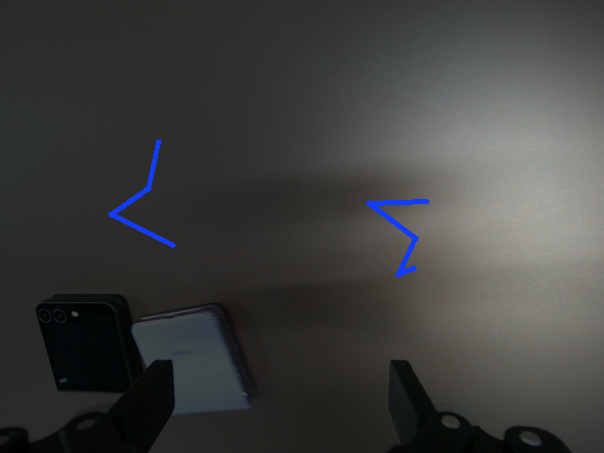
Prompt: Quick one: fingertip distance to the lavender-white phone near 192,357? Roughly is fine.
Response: 14 cm

